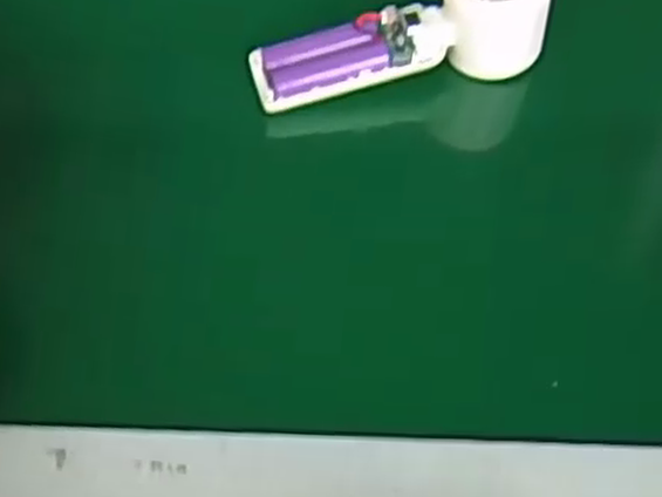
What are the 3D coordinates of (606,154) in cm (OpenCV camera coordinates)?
(24.1, -8.2, 82.4)

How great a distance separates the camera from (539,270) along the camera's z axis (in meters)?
0.86

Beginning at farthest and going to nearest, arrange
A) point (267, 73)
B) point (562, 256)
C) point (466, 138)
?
point (562, 256), point (466, 138), point (267, 73)

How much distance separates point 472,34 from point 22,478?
331mm

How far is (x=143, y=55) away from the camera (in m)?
0.67

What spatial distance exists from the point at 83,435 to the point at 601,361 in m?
0.56

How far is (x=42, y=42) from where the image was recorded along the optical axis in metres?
0.64

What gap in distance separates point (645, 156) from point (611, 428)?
23.8cm

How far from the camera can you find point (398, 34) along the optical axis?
20.05 inches

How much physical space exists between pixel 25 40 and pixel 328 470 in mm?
414

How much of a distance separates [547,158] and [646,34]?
0.14 m

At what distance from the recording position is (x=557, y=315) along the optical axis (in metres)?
0.85

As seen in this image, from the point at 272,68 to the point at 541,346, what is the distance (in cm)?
46.5

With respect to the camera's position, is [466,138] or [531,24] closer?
[531,24]

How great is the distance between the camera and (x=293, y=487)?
1.240 ft

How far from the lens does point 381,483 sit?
0.38 m

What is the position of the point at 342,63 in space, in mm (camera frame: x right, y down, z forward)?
(5, -101, 505)

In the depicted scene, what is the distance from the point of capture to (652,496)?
355 millimetres

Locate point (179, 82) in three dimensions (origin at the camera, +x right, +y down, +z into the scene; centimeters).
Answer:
(-11.5, -12.5, 67.9)

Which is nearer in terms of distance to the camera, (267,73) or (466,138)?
(267,73)

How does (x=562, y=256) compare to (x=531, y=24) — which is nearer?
(x=531, y=24)

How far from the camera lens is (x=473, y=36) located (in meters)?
0.51

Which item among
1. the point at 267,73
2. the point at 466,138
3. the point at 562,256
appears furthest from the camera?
the point at 562,256
